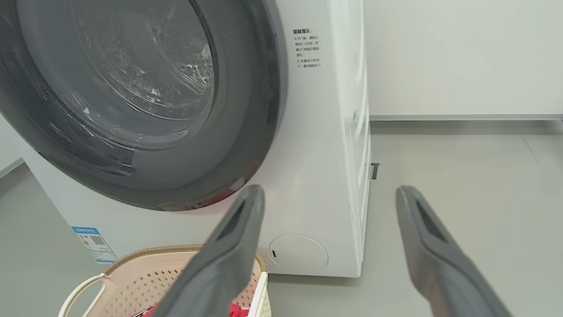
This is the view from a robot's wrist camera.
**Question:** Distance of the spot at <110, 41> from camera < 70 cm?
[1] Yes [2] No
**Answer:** 1

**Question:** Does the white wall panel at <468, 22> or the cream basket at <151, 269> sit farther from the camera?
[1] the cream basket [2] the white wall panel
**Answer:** 2

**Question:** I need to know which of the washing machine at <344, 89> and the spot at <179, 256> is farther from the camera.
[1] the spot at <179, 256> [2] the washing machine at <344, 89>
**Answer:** 1

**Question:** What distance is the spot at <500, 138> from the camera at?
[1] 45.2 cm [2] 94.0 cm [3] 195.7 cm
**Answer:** 2

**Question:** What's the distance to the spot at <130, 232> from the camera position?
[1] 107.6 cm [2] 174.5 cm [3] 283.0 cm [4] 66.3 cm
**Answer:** 4

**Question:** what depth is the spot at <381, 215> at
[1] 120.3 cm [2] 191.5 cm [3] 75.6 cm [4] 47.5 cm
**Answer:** 3

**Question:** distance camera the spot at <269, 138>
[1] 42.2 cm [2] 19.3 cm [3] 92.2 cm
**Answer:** 1

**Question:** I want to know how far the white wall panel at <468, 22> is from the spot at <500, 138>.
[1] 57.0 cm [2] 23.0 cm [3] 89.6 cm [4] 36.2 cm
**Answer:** 4

